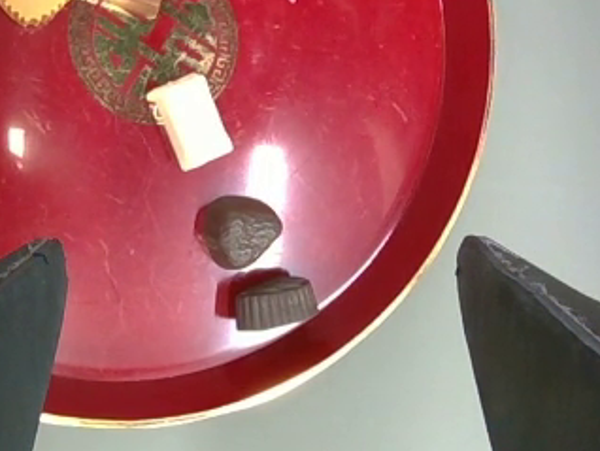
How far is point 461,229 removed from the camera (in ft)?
1.212

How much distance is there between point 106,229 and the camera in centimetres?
29.3

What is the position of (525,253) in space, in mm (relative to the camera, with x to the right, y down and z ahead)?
(115, 14, 389)

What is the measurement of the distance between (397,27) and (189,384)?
0.183 metres

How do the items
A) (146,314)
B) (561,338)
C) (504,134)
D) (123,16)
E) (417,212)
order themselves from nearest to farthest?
(561,338) < (123,16) < (146,314) < (417,212) < (504,134)

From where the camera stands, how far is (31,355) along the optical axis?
128mm

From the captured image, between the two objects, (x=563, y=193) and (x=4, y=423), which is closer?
(x=4, y=423)

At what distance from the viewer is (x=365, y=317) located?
1.064ft

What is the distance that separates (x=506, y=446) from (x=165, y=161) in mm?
205

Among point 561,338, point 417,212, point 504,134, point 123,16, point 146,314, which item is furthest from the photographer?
point 504,134

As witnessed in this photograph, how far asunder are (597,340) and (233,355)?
23.9 centimetres

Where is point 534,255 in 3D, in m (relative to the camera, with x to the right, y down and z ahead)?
(0.121, 0.015, 0.391)

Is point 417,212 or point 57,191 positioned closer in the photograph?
point 57,191

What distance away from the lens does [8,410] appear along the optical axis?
0.387 ft

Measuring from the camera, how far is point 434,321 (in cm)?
36.9

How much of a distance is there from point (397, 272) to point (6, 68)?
18.4 centimetres

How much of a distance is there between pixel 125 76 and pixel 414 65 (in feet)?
0.446

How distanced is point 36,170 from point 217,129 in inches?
2.85

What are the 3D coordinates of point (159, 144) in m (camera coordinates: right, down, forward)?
(-0.058, -0.033, 0.297)

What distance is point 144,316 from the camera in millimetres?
303

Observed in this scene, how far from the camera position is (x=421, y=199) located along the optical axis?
13.57 inches

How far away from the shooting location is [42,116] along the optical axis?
10.89 inches

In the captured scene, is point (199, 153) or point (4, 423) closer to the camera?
point (4, 423)
